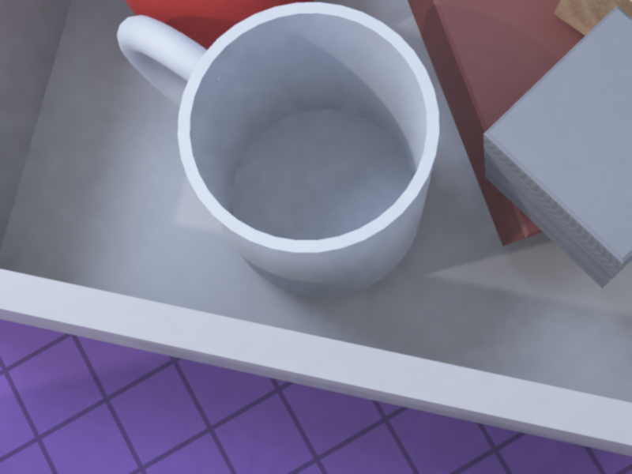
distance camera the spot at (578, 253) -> around 251 millimeters
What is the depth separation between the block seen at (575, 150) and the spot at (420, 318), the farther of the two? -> around 77 millimeters
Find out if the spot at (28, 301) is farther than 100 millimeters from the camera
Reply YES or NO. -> YES
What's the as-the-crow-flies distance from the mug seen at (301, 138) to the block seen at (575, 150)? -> around 110 millimeters
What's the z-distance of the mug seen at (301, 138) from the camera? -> around 312 millimeters
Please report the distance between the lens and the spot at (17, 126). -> around 309 millimeters
